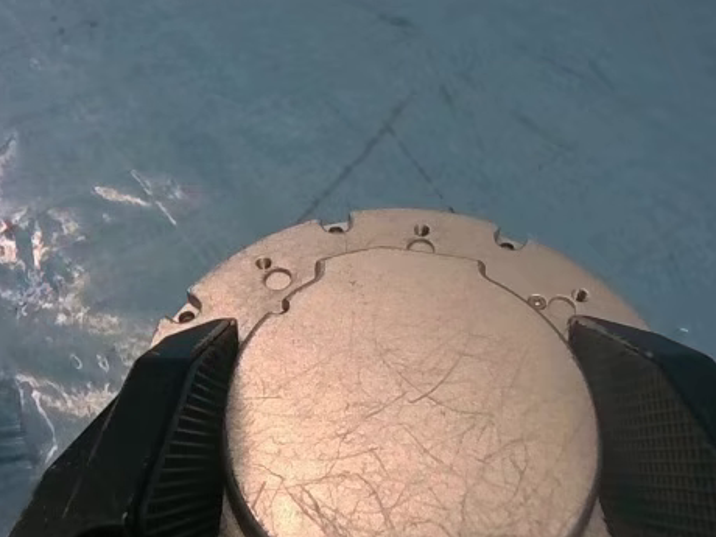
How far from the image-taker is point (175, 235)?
171 mm

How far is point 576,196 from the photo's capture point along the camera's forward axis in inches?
7.42

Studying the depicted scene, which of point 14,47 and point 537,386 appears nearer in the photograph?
point 537,386

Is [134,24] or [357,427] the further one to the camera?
[134,24]

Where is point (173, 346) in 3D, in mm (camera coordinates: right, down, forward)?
(-28, 12, 91)

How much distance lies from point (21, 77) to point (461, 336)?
181 millimetres

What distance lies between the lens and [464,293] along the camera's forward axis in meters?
0.106

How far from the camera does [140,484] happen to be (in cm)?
6.3

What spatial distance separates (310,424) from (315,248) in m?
0.040

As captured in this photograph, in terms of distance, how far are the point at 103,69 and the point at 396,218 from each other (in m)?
0.139

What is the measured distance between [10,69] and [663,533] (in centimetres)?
22.4

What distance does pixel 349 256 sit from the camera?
112mm

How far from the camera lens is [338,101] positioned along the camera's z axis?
8.11 inches

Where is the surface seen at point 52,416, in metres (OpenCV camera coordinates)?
(-0.070, 0.034, 0.137)

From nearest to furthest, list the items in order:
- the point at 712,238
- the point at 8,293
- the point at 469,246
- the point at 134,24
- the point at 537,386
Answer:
the point at 537,386, the point at 469,246, the point at 8,293, the point at 712,238, the point at 134,24

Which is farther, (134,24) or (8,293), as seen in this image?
(134,24)

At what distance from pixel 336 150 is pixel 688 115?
12.3 cm

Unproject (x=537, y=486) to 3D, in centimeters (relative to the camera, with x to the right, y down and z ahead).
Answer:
(2.4, 2.9, 8.3)

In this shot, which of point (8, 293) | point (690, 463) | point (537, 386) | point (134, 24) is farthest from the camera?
point (134, 24)

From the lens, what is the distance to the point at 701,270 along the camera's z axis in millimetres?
174

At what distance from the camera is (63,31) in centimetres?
21.6

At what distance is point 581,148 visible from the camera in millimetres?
201

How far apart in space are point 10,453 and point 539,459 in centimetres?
11.2
